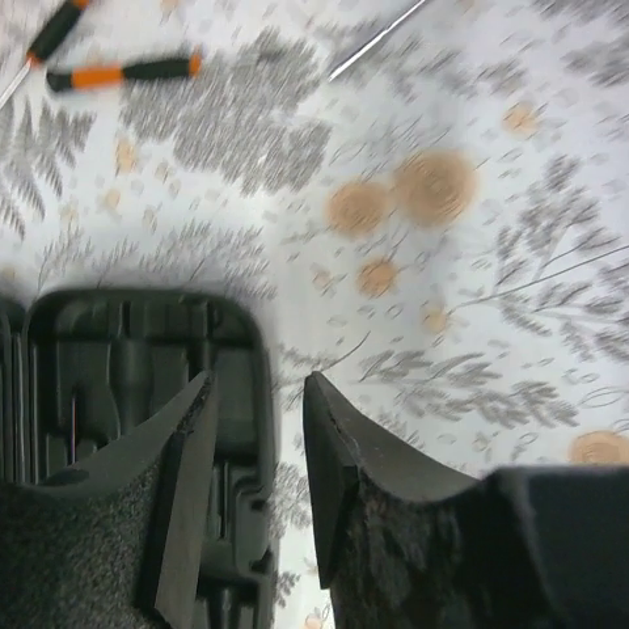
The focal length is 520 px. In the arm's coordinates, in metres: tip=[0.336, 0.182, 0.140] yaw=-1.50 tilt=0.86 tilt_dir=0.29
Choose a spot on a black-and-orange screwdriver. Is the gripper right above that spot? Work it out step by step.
Black-and-orange screwdriver: pixel (60, 25)
Going straight down, the gripper lands at: (323, 345)
Gap right in the picture ≈ -0.157 m
Gap up in the picture ≈ 0.191 m
Picture right, in the arm's axes = (cos(yaw), sin(yaw)) = (cos(-1.50), sin(-1.50)) = (0.071, -0.997)
Picture up, in the arm's axes = (-sin(yaw), cos(yaw)) = (0.997, 0.071)
Move = gap right × picture right + gap up × picture up = -0.157 × (0.071, -0.997) + 0.191 × (0.997, 0.071) = (0.179, 0.170) m
Goal = tip + move = (0.336, 0.182) + (0.179, 0.170) = (0.515, 0.352) m
Length of the move = √(0.179² + 0.170²) = 0.247 m
Lined up (within 0.02 m)? 0.247 ≥ 0.02, so no
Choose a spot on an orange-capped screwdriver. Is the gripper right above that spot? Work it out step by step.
Orange-capped screwdriver: pixel (168, 68)
Going straight down, the gripper lands at: (323, 345)
Gap right in the picture ≈ -0.087 m
Gap up in the picture ≈ 0.157 m
Picture right, in the arm's axes = (cos(yaw), sin(yaw)) = (cos(-1.50), sin(-1.50)) = (0.071, -0.997)
Picture up, in the arm's axes = (-sin(yaw), cos(yaw)) = (0.997, 0.071)
Move = gap right × picture right + gap up × picture up = -0.087 × (0.071, -0.997) + 0.157 × (0.997, 0.071) = (0.150, 0.098) m
Goal = tip + move = (0.336, 0.182) + (0.150, 0.098) = (0.486, 0.280) m
Length of the move = √(0.150² + 0.098²) = 0.179 m
Lined up (within 0.02 m)? 0.179 ≥ 0.02, so no
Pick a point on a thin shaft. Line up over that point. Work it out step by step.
Thin shaft: pixel (397, 22)
Going straight down, the gripper lands at: (323, 345)
Gap right in the picture ≈ 0.039 m
Gap up in the picture ≈ 0.171 m
Picture right, in the arm's axes = (cos(yaw), sin(yaw)) = (cos(-1.50), sin(-1.50)) = (0.071, -0.997)
Picture up, in the arm's axes = (-sin(yaw), cos(yaw)) = (0.997, 0.071)
Move = gap right × picture right + gap up × picture up = 0.039 × (0.071, -0.997) + 0.171 × (0.997, 0.071) = (0.173, -0.027) m
Goal = tip + move = (0.336, 0.182) + (0.173, -0.027) = (0.509, 0.155) m
Length of the move = √(0.173² + (-0.027)²) = 0.175 m
Already lined up (within 0.02 m)? 0.175 ≥ 0.02, so no
